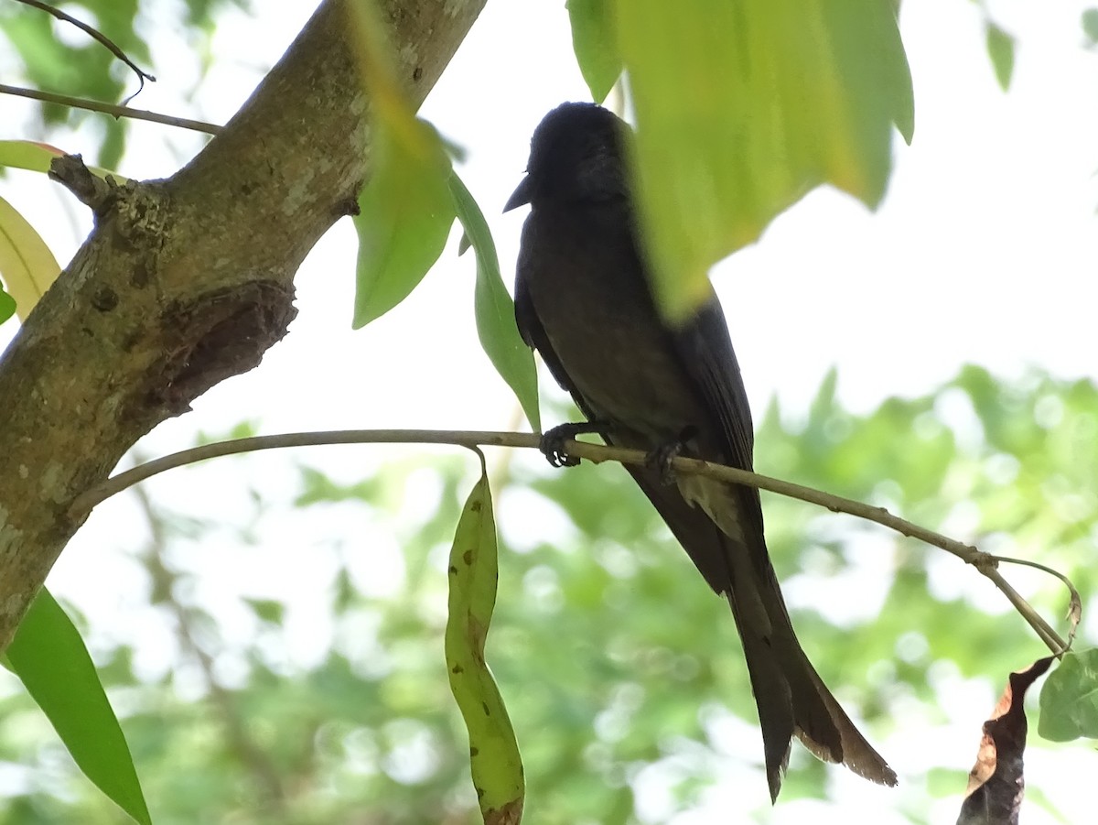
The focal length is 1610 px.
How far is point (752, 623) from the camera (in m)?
0.65
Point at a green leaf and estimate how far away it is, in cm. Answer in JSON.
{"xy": [496, 309], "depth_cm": 48.2}
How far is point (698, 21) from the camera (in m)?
0.30
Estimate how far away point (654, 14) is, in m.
0.30
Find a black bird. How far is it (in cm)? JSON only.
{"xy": [664, 406], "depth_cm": 66.5}
